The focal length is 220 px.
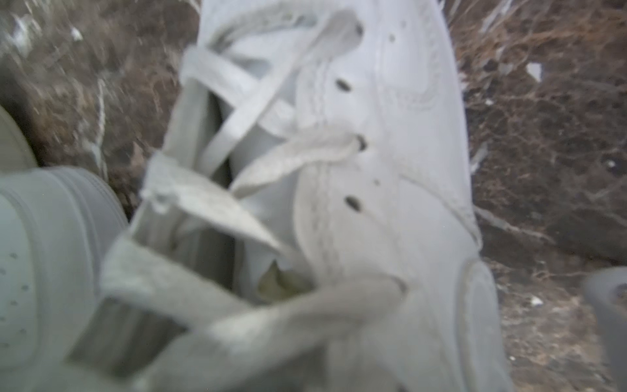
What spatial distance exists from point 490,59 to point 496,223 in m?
0.071

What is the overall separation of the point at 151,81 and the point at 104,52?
4.8cm

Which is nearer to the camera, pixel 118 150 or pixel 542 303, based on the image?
pixel 542 303

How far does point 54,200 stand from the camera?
0.421 ft

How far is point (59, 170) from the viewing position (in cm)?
14.4

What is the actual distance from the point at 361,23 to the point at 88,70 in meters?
0.209

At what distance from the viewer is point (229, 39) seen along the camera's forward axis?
0.065 m

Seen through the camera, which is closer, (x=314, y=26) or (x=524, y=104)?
(x=314, y=26)

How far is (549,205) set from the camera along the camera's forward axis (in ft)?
0.322

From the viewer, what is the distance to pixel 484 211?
0.343 ft

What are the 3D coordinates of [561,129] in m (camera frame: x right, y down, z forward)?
(0.110, -0.029, 0.096)

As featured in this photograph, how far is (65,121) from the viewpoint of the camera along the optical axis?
0.173 m

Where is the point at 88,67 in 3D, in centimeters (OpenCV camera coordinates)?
(-16.5, -9.3, 16.4)

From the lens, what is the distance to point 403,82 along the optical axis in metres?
0.076

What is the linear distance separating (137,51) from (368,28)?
0.546ft

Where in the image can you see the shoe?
(390, 170)

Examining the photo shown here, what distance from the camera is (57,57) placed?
0.171 meters

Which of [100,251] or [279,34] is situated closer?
[279,34]
